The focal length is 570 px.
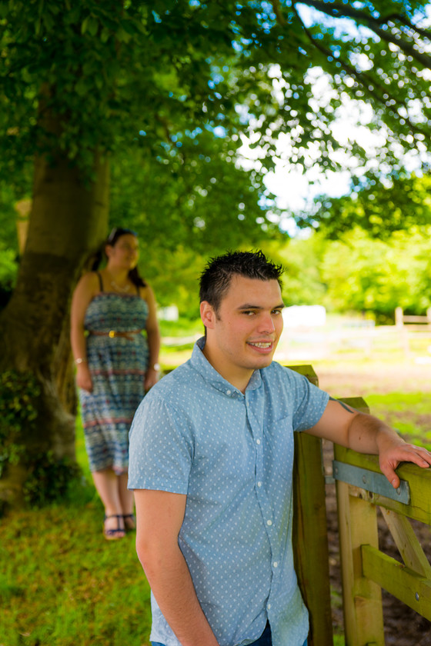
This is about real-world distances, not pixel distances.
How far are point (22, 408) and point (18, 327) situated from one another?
75cm

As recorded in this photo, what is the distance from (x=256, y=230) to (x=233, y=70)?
2585 millimetres

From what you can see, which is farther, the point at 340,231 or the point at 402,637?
the point at 340,231

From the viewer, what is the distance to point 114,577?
3.67 metres

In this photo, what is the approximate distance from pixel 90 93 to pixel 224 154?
3170 mm

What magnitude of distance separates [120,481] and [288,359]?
1804 cm

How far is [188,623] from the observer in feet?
5.56

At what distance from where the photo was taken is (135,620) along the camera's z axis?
3.21m

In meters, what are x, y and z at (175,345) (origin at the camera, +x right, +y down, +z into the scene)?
(-2.13, 1.22, 30.52)

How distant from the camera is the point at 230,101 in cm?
409

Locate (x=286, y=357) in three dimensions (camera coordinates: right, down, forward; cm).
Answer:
(280, 135, 2234)

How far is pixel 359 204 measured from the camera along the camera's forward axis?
607 centimetres

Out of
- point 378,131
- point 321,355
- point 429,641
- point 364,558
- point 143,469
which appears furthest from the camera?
point 321,355

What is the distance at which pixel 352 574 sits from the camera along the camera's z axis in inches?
83.1

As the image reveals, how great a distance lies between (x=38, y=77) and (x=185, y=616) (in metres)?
3.84

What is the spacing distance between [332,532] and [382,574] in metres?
2.70

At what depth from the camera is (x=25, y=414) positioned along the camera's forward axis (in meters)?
4.88

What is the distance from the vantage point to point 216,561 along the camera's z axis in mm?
1806

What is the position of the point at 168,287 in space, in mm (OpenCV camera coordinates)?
(-1277, -966, 15320)

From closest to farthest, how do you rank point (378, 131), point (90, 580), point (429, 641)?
1. point (429, 641)
2. point (90, 580)
3. point (378, 131)

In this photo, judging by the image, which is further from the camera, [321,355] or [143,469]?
[321,355]

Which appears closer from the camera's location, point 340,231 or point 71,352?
point 71,352

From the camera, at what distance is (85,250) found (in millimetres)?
5328
